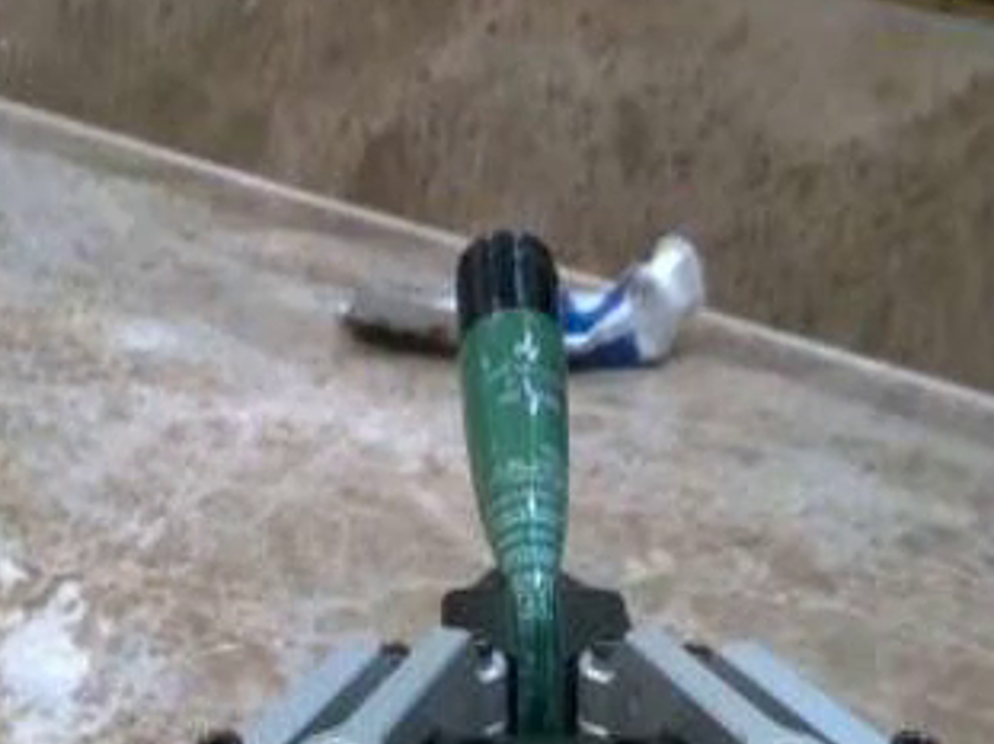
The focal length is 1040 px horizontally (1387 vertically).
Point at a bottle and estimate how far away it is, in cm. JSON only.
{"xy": [516, 426], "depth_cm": 22.4}
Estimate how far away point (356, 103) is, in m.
0.54
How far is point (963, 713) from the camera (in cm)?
26.7
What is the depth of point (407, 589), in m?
0.27
